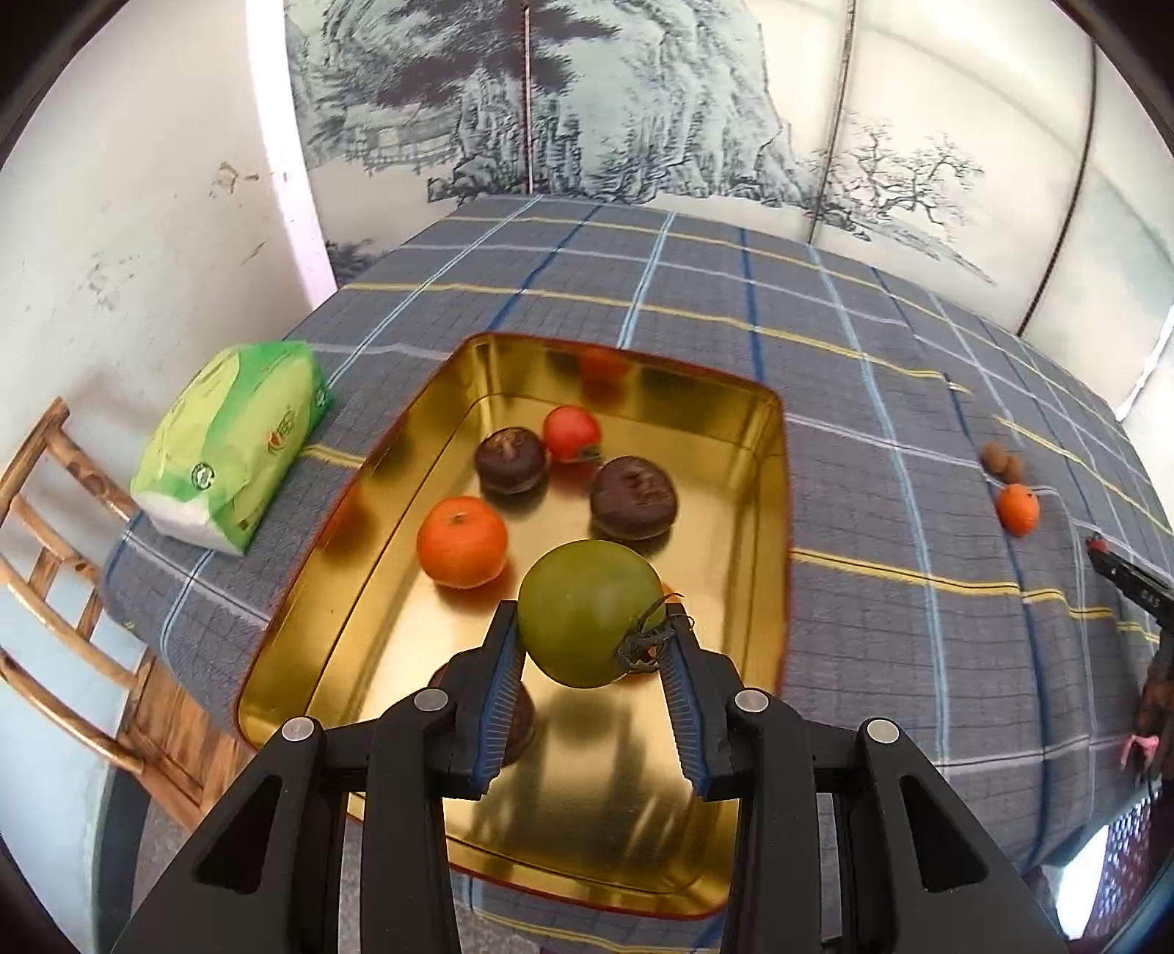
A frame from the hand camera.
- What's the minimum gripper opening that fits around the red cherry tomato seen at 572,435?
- 2.9 centimetres.
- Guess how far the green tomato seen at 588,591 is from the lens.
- 10.0 centimetres.
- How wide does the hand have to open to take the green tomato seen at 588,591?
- 2.8 centimetres.
